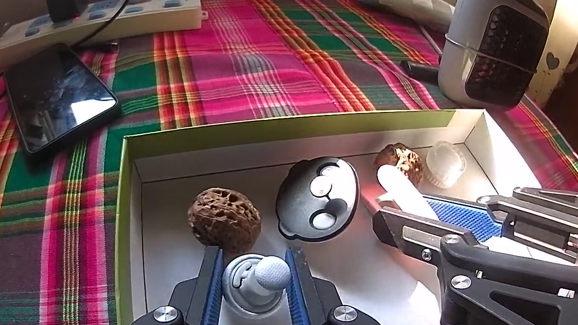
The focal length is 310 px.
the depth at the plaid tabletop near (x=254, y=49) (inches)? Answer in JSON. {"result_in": 10.3}
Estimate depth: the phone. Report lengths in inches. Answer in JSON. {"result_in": 7.6}
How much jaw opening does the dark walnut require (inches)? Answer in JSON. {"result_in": 1.2}
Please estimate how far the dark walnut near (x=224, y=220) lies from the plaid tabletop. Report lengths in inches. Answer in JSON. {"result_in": 7.7}
